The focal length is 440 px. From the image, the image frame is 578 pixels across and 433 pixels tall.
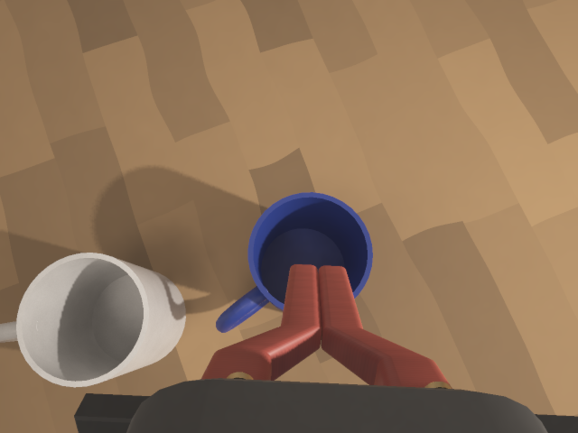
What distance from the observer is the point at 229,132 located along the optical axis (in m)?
0.371

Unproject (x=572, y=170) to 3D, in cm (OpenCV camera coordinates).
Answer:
(23.7, -3.8, 36.8)

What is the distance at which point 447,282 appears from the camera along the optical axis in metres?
0.345

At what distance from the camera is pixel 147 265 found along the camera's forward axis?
13.60 inches

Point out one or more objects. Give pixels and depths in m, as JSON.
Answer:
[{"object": "mug", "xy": [301, 241], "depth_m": 0.347}]

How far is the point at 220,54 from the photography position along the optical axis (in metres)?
0.387

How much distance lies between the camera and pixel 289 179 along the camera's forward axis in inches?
14.28

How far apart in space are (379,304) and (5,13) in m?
0.413

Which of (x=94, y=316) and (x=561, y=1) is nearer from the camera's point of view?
(x=94, y=316)

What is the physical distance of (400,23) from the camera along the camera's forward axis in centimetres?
39.7

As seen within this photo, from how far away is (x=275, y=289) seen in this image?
13.33 inches

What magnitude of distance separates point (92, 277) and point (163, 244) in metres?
0.063

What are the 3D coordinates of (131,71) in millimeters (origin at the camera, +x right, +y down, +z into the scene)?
(-137, -126, 382)

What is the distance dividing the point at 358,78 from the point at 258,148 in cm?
10.9

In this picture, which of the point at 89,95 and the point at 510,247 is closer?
the point at 510,247

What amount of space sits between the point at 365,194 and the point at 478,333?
0.452 feet

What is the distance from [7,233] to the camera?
35.0cm

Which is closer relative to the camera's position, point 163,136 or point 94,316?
point 94,316
